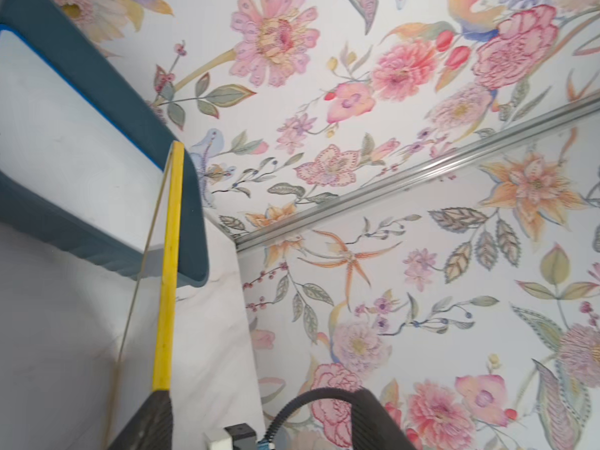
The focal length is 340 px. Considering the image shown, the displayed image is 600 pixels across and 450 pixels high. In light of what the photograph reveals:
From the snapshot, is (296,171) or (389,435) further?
(296,171)

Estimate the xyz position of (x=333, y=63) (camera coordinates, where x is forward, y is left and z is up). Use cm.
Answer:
(56.4, -5.2, 25.2)

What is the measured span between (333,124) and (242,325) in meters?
0.45

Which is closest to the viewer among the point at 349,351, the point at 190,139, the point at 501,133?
the point at 190,139

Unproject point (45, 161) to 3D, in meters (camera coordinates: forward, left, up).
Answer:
(0.339, 0.281, 0.066)

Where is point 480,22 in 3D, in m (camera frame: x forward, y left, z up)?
(0.583, -0.292, 0.313)

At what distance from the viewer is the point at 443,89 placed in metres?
0.69

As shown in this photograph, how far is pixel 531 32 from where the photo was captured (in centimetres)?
63.2

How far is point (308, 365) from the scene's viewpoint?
31.33 inches

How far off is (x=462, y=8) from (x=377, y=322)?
586mm

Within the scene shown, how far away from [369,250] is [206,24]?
1.985 ft

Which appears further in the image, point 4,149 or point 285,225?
point 285,225

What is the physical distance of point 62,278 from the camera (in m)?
0.32

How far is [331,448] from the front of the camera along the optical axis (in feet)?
2.35

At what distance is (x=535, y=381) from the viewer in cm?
68.3

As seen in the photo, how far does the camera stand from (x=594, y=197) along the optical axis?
78.3cm

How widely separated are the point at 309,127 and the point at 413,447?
2.089ft

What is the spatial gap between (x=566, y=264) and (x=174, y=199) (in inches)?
33.37

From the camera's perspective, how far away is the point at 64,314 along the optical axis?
0.31m

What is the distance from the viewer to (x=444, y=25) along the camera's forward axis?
0.57 metres

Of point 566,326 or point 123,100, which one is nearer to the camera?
point 123,100

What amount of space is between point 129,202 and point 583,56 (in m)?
0.89

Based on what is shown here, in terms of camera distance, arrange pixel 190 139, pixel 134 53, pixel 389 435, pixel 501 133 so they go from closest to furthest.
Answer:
pixel 389 435, pixel 134 53, pixel 190 139, pixel 501 133
